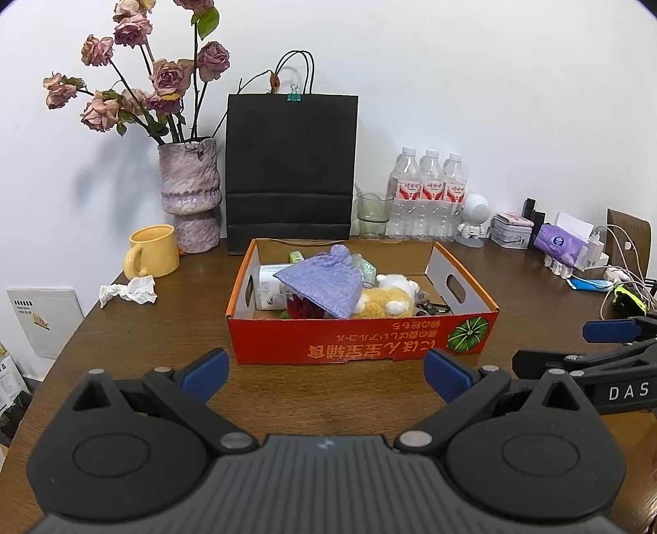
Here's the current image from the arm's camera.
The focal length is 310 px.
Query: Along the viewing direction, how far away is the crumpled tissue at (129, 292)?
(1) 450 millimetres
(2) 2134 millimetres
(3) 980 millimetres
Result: (1) 450 millimetres
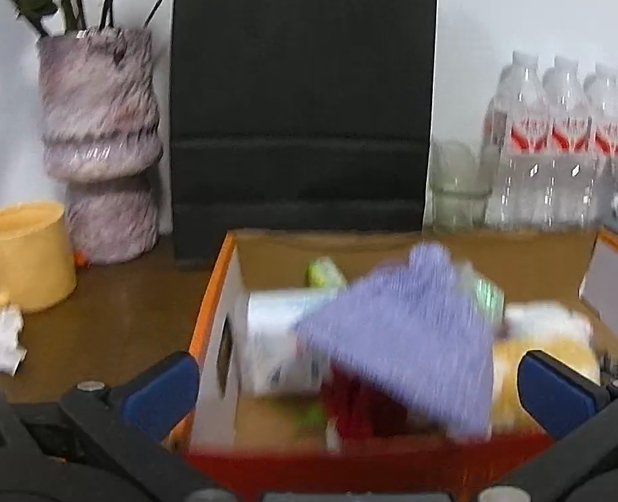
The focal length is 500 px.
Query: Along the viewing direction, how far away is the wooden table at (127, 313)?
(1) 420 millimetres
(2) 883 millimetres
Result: (1) 420 millimetres
